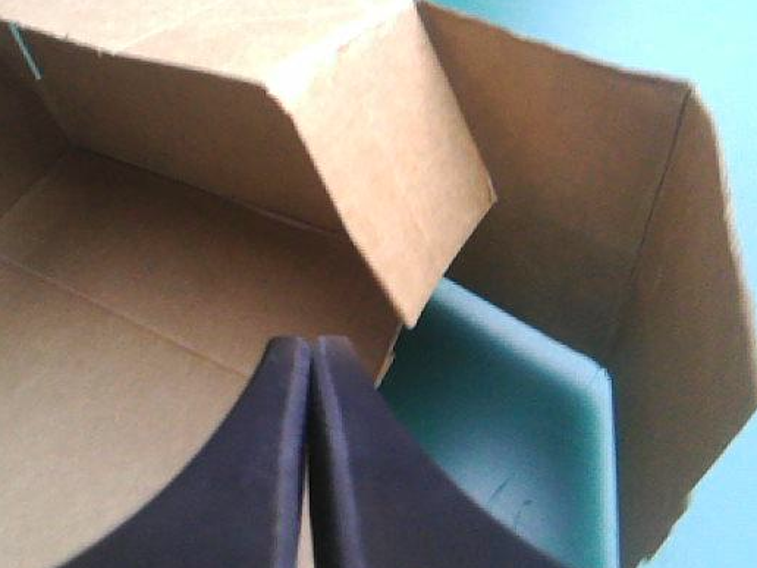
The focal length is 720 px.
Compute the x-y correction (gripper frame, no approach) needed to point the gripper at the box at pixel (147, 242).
Left by 0.097 m; down by 0.111 m.
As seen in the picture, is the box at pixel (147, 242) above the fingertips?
Yes.
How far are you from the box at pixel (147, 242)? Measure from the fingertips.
Approximately 0.339 m.
